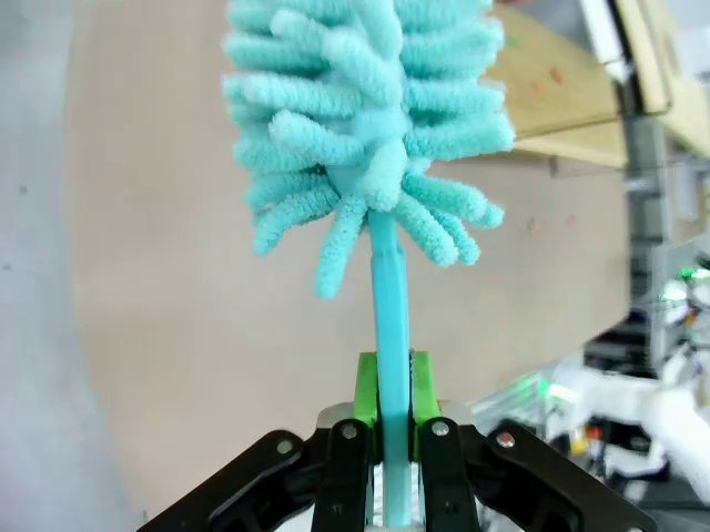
Operator: Can you tell how far the duster at pixel (x=372, y=155) is from the camera? (in millimeters) Roughly is fine.
Robot: approx. 117mm
Operator: I need to know if point (x=463, y=471) is closer than 60mm to the camera.
Robot: no
Operator: dist point (x=604, y=280) to the duster at pixel (x=372, y=155)? (in millimeters) Roughly is fine.
Robot: approx. 950mm
